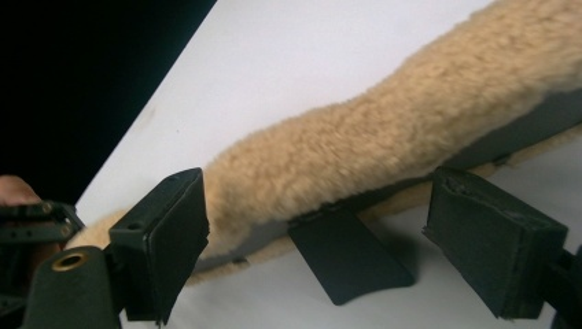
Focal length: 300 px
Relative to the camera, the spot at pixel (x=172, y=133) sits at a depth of 39 centimetres.
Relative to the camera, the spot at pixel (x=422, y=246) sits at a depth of 18 centimetres.
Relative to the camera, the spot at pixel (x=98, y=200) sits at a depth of 41 centimetres.
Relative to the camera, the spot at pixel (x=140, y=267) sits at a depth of 7 centimetres.
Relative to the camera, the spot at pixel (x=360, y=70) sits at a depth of 27 centimetres.
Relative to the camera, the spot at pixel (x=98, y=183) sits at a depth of 44 centimetres.
